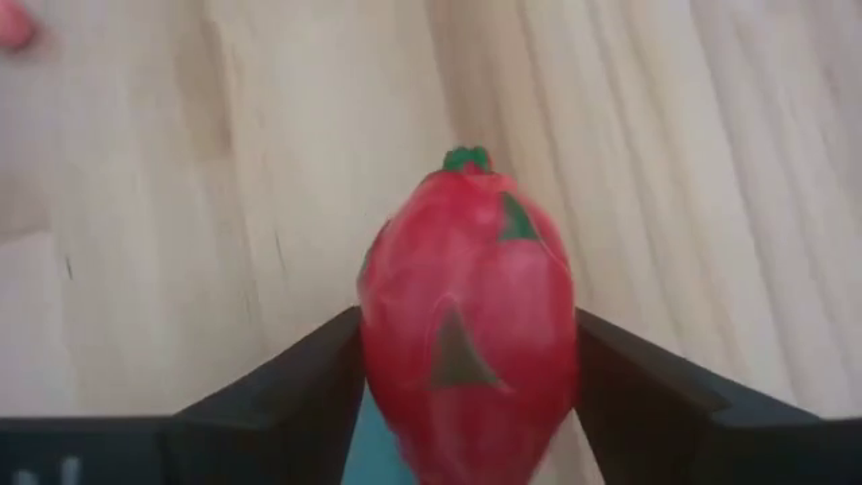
- Seen from the reverse side of a transparent slide of this photo, which side of the small pink knobbly toy fruit at (24, 27) is the larger red strawberry at (468, 291) on: left or right?
- Left.
- In a horizontally flipped, selfie-style version of this photo, is the small pink knobbly toy fruit at (24, 27) on the left or right?
- Right.
